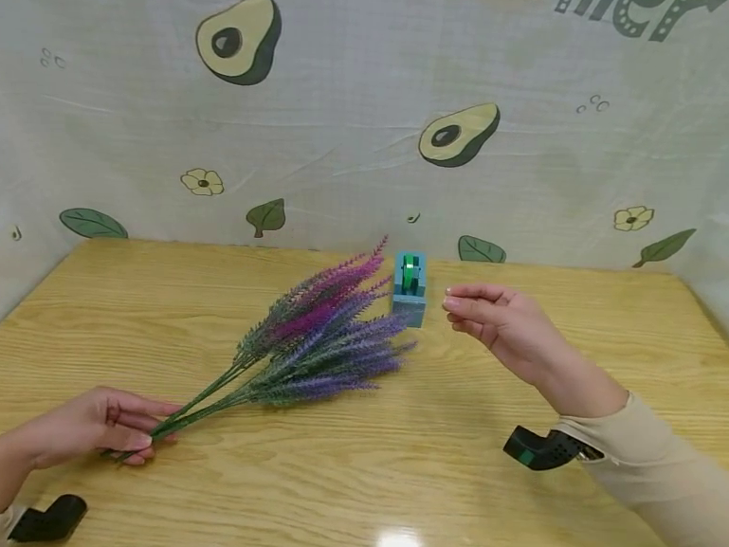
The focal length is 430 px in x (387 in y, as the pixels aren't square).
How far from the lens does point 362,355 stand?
19.52 inches

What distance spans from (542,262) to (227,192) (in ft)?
1.678

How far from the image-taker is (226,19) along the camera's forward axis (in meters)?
0.442

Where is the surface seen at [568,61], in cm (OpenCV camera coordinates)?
(22.2, -25.6, 45.4)

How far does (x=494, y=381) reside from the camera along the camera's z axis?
537 mm

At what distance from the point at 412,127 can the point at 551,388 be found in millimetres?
363

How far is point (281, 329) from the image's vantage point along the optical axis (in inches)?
17.83

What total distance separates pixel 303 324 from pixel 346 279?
0.070m

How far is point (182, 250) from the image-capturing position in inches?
28.38

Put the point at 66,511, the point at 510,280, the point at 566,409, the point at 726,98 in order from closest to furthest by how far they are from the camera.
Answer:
the point at 566,409 < the point at 66,511 < the point at 726,98 < the point at 510,280

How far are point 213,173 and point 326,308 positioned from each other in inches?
11.76

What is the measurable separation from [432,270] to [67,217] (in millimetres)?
578

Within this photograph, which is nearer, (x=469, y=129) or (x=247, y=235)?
(x=469, y=129)

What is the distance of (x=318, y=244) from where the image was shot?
721 mm

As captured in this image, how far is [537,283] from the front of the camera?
68.6 cm

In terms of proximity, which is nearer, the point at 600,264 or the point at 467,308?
the point at 467,308

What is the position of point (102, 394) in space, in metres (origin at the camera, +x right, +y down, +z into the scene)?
(-0.251, 0.129, 0.431)

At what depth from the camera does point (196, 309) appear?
2.009ft

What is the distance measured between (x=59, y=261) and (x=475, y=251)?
2.137ft

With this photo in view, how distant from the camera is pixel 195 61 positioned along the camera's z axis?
0.480 metres

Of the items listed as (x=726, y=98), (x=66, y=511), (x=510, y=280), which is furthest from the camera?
(x=510, y=280)

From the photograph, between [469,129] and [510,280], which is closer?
[469,129]

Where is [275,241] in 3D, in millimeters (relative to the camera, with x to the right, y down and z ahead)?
(-146, -60, 720)
